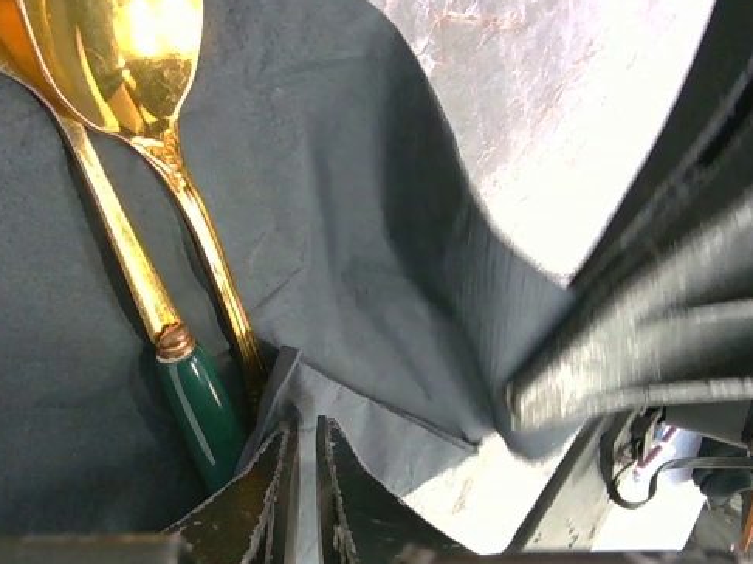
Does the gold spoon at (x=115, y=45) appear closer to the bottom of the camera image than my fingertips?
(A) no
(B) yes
(A) no
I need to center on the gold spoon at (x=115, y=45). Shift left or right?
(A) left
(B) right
(A) left
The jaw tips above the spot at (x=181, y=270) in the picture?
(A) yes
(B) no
(B) no
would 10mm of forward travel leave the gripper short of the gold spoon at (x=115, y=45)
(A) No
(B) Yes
(B) Yes
